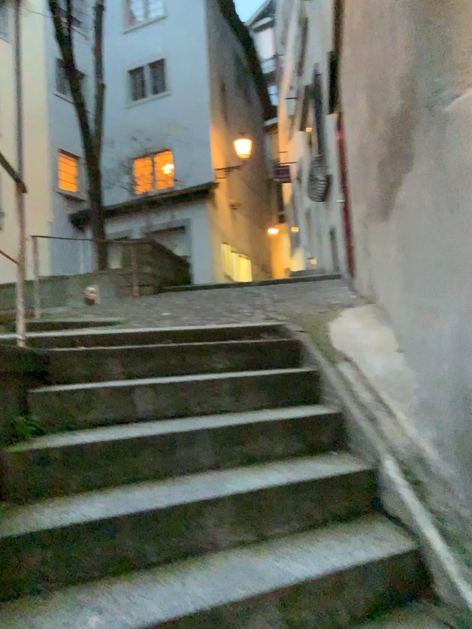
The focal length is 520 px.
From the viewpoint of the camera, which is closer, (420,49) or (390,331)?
(420,49)

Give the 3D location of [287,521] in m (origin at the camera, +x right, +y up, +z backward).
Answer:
(0.18, -0.75, -1.83)

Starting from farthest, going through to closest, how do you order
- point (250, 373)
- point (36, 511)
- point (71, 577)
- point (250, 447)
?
1. point (250, 373)
2. point (250, 447)
3. point (36, 511)
4. point (71, 577)

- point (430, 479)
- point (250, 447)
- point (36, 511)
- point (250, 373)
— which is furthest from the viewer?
point (250, 373)

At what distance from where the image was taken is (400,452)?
2.06m

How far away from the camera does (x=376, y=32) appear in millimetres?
2854

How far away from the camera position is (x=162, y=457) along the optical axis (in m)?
2.01

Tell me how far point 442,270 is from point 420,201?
39 centimetres

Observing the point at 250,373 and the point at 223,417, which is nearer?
the point at 223,417

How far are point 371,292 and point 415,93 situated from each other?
1.98 meters

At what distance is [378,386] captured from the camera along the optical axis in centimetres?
250

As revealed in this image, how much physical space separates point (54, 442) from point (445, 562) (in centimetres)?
136

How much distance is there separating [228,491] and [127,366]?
100cm

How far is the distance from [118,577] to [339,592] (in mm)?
655

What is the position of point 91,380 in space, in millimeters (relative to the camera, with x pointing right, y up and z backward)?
(-666, -338, -2414)

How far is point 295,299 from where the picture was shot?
4625 millimetres

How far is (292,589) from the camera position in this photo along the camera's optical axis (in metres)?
1.46

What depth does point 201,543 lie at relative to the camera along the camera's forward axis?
5.52 feet

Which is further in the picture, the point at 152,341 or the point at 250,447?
the point at 152,341

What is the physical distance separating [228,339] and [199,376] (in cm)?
50

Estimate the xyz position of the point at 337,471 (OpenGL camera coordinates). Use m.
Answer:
(0.39, -0.62, -1.98)

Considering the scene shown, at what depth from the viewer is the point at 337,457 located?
85.7 inches

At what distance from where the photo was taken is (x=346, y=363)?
2.79 m
